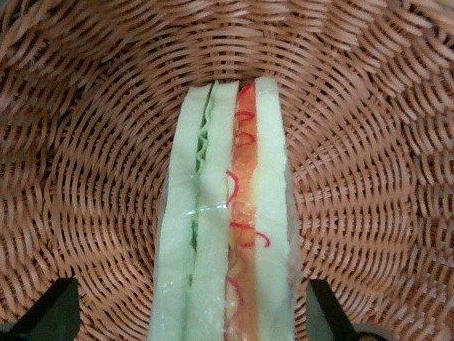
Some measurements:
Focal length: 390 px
For the jaws to reach the basket at [414, 157], they need to travel 0.119 metres right, 0.044 metres up and 0.062 metres forward.
